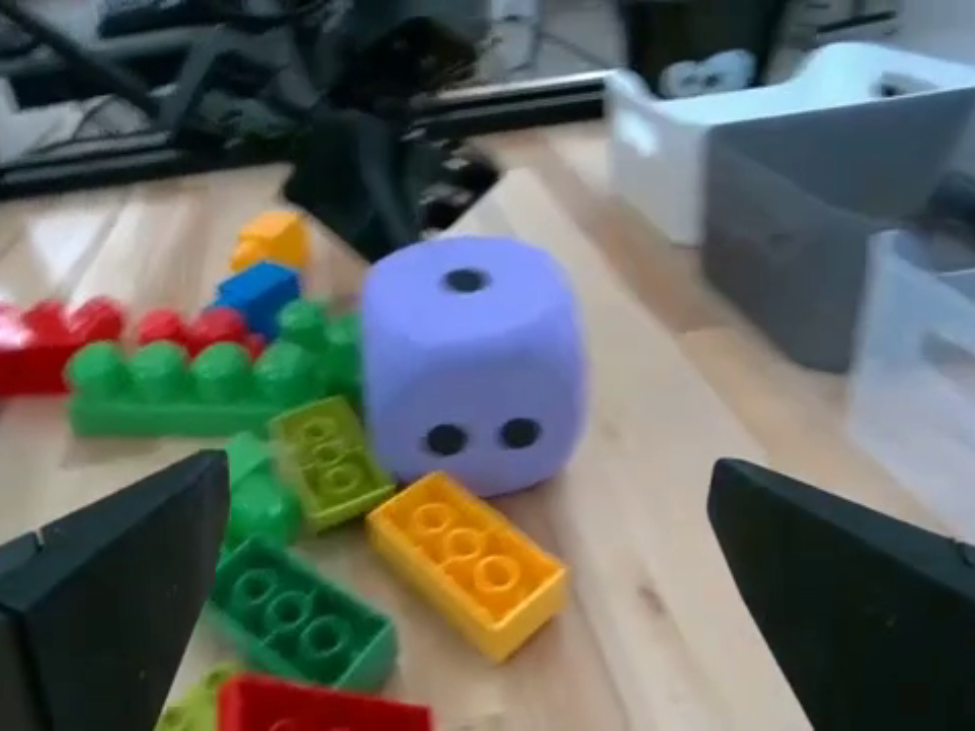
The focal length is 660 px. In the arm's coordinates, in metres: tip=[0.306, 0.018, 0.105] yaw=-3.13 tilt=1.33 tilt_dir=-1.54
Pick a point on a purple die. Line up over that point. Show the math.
Purple die: at (470, 366)
Going straight down, the gripper lands: below the image
Error right in the image ≈ 0.004 m
Error up in the image ≈ 0.113 m
Image right, in the arm's axes = (cos(yaw), sin(yaw)) = (cos(-3.13), sin(-3.13)) = (-1.000, -0.012)
Image up, in the arm's axes = (-sin(yaw), cos(yaw)) = (0.012, -1.000)
Move = error right × image right + error up × image up = 0.004 × (-1.000, -0.012) + 0.113 × (0.012, -1.000) = (-0.003, -0.113) m
New position = tip + move = (0.306, 0.018) + (-0.003, -0.113) = (0.303, -0.095) m
Distance to move = √((-0.003)² + (-0.113)²) = 0.113 m
Lined up already (within 0.02 m)? 0.113 ≥ 0.02, so no
